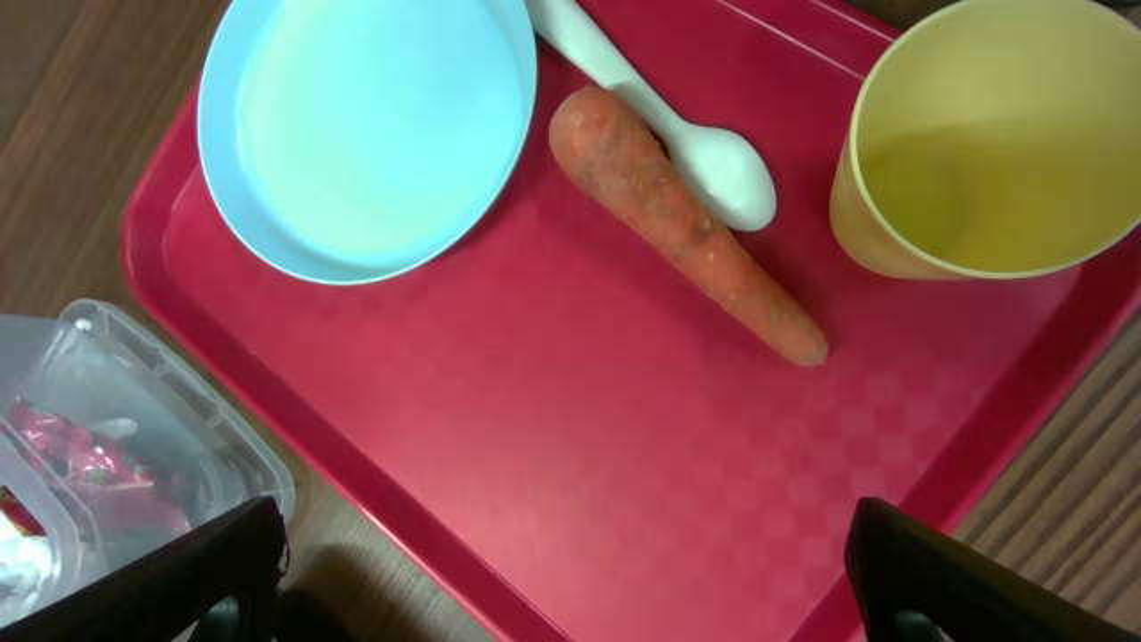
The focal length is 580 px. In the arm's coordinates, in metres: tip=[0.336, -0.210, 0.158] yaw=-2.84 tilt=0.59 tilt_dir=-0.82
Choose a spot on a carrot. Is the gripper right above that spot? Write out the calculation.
Carrot: at (612, 159)
Where the gripper would land: (672, 426)
Error right in the image ≈ -0.019 m
Error up in the image ≈ 0.107 m
Image right, in the arm's axes = (cos(yaw), sin(yaw)) = (cos(-2.84), sin(-2.84)) = (-0.955, -0.297)
Image up, in the arm's axes = (-sin(yaw), cos(yaw)) = (0.297, -0.955)
Move = error right × image right + error up × image up = -0.019 × (-0.955, -0.297) + 0.107 × (0.297, -0.955) = (0.050, -0.097) m
Goal = tip + move = (0.336, -0.210) + (0.050, -0.097) = (0.386, -0.307) m
Distance to move = √(0.050² + (-0.097)²) = 0.109 m
Lined up (within 0.02 m)? 0.109 ≥ 0.02, so no
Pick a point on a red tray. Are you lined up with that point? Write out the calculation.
Red tray: at (615, 471)
Where the gripper would land: (672, 426)
Error right in the image ≈ -0.026 m
Error up in the image ≈ -0.021 m
Image right, in the arm's axes = (cos(yaw), sin(yaw)) = (cos(-2.84), sin(-2.84)) = (-0.955, -0.297)
Image up, in the arm's axes = (-sin(yaw), cos(yaw)) = (0.297, -0.955)
Move = error right × image right + error up × image up = -0.026 × (-0.955, -0.297) + (-0.021) × (0.297, -0.955) = (0.019, 0.028) m
Goal = tip + move = (0.336, -0.210) + (0.019, 0.028) = (0.355, -0.182) m
Distance to move = √(0.019² + 0.028²) = 0.034 m
Lined up (within 0.02 m)? 0.034 ≥ 0.02, so no
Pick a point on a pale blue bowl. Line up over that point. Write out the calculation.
Pale blue bowl: at (366, 98)
Where the gripper would land: (672, 426)
Error right in the image ≈ -0.154 m
Error up in the image ≈ 0.159 m
Image right, in the arm's axes = (cos(yaw), sin(yaw)) = (cos(-2.84), sin(-2.84)) = (-0.955, -0.297)
Image up, in the arm's axes = (-sin(yaw), cos(yaw)) = (0.297, -0.955)
Move = error right × image right + error up × image up = -0.154 × (-0.955, -0.297) + 0.159 × (0.297, -0.955) = (0.194, -0.106) m
Goal = tip + move = (0.336, -0.210) + (0.194, -0.106) = (0.530, -0.316) m
Distance to move = √(0.194² + (-0.106)²) = 0.221 m
Already lined up (within 0.02 m)? 0.221 ≥ 0.02, so no
